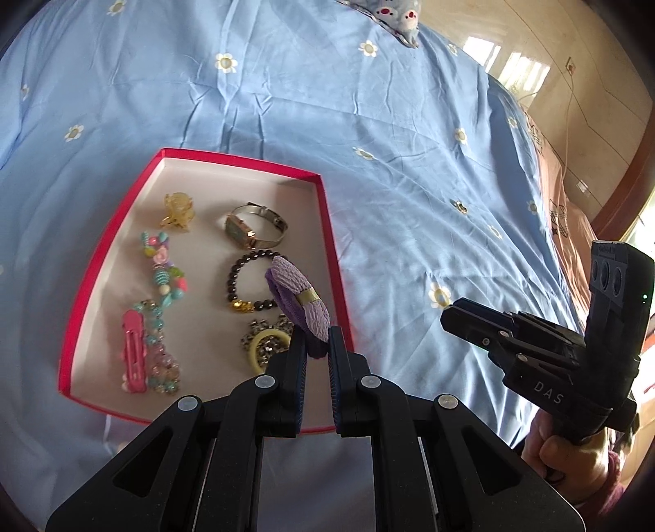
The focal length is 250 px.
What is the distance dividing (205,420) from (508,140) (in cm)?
93.2

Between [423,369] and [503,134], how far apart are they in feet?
2.648

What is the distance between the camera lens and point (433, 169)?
50.7 cm

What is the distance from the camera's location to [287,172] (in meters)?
0.307

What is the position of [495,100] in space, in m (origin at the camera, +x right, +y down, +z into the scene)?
(0.613, -0.577, 0.549)

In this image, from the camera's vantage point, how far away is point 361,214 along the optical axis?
334mm

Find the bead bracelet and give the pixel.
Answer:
[249, 282]

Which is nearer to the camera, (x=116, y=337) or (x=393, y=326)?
(x=116, y=337)

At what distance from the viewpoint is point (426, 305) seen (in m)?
0.263

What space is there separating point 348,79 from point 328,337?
553 millimetres

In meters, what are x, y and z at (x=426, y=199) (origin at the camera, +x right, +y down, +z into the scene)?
(0.195, -0.123, 0.402)

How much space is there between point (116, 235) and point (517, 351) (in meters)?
0.318

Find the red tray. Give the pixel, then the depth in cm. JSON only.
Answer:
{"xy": [284, 248], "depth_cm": 25.3}

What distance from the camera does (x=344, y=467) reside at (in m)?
0.138

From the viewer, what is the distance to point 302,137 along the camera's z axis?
410 mm

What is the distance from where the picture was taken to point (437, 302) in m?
0.272

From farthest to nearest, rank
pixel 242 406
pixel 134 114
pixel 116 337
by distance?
1. pixel 134 114
2. pixel 116 337
3. pixel 242 406

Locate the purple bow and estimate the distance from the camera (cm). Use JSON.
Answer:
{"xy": [295, 306], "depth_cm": 12.1}

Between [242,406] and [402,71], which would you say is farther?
[402,71]

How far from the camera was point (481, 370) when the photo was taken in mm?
213
